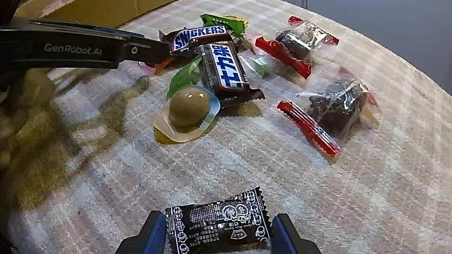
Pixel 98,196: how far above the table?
Relative to the table, the height of pixel 98,196 is 0.000 metres.
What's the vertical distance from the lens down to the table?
The lens's height over the table is 0.122 metres.
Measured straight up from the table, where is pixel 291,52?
Pixel 291,52 is 0.019 metres above the table.
